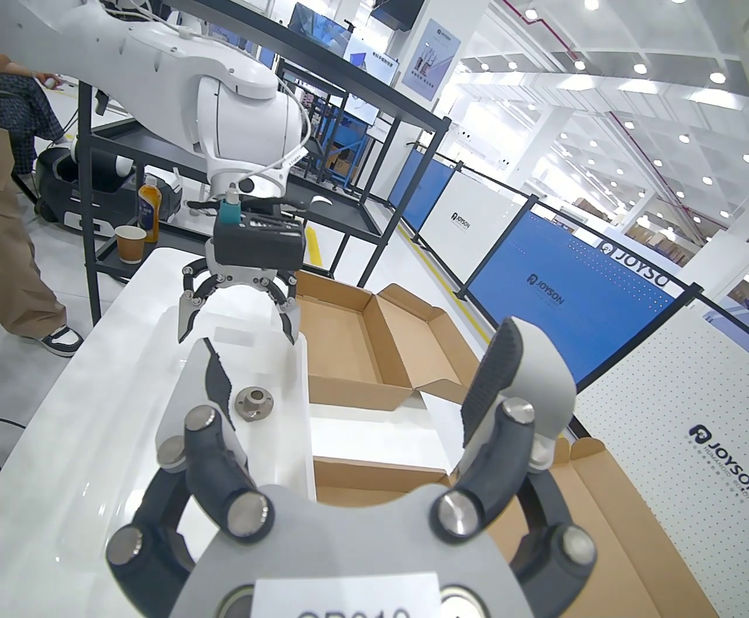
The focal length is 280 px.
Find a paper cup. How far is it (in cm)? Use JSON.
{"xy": [131, 242], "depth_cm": 69.5}
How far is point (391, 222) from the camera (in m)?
0.856
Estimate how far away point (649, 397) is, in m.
1.429
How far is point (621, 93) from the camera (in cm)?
326.7
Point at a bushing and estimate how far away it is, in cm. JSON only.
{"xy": [252, 403], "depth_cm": 38.4}
